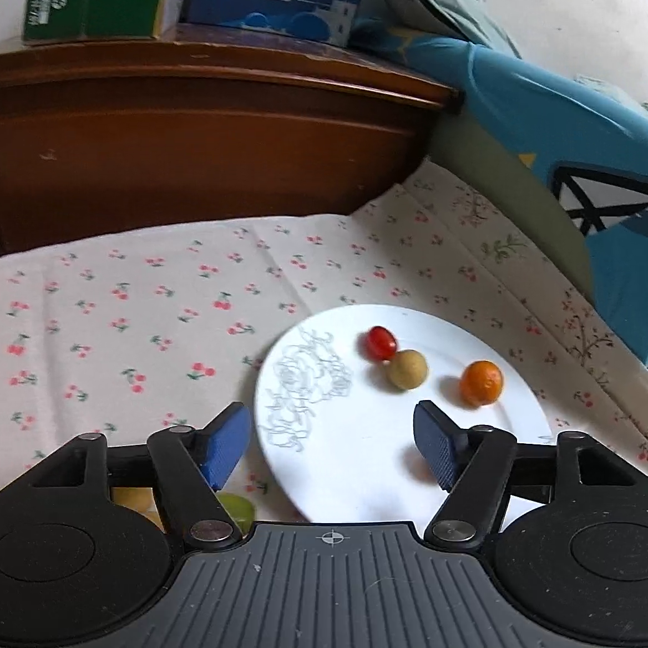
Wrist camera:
Q: If I put my fingers on the left side of the red cherry tomato @ (381, 342), from the camera's view, are they between the red cherry tomato @ (381, 342) and the orange @ (482, 383)?
[A] no
[B] yes
A: A
Q: Suppose the frame were flipped horizontally; would the red cherry tomato @ (381, 342) then be rightward of the orange @ (482, 383)?
[A] no
[B] yes
A: B
Q: The dark wooden headboard @ (200, 149) sits toward which compass direction, west or east, if this photo was taken with the camera level and looking north?
[A] east
[B] west
A: B
